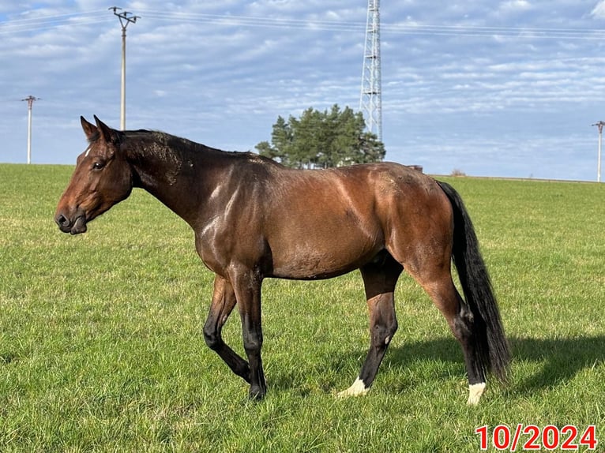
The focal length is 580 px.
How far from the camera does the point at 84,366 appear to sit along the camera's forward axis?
5766 millimetres

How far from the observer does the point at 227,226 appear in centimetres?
493

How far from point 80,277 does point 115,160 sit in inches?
253

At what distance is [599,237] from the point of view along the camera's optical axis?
19.2 metres

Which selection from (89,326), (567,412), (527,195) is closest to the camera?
(567,412)

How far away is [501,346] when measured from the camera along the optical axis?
5.58 meters

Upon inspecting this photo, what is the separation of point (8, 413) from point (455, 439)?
349 cm

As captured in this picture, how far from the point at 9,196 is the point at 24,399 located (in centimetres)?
2427

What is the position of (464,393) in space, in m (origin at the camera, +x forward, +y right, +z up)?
(5.43, 1.50, -1.56)

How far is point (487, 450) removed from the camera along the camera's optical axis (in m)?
4.23

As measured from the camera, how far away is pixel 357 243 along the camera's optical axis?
5227 millimetres

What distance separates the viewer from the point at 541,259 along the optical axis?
1409cm

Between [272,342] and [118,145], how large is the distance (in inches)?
123

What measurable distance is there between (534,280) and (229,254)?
832 cm

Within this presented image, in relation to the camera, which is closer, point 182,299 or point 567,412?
point 567,412

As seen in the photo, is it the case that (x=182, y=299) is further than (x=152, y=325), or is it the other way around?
(x=182, y=299)

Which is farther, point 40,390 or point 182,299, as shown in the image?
point 182,299

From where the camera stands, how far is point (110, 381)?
17.5 ft

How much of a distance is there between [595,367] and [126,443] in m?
4.70

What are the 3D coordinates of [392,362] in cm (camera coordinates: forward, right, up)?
(642, 100, -150)

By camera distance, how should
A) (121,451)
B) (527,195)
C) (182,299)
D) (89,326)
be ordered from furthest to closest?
1. (527,195)
2. (182,299)
3. (89,326)
4. (121,451)

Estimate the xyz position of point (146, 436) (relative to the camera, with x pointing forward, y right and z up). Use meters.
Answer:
(4.31, -1.15, -1.56)

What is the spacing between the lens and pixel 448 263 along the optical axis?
17.8 feet
